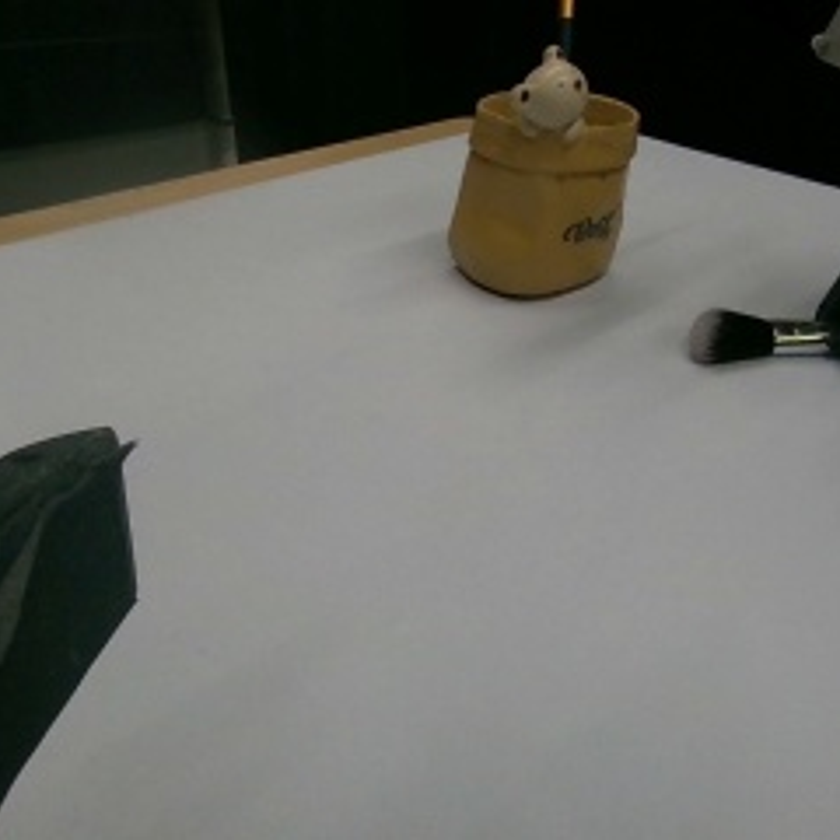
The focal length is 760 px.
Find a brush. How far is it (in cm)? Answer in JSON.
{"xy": [736, 337], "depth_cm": 31.0}
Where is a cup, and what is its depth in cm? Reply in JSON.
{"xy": [540, 204], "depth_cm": 33.1}
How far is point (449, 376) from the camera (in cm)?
30.4
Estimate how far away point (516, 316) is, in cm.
34.8
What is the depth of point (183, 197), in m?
0.476
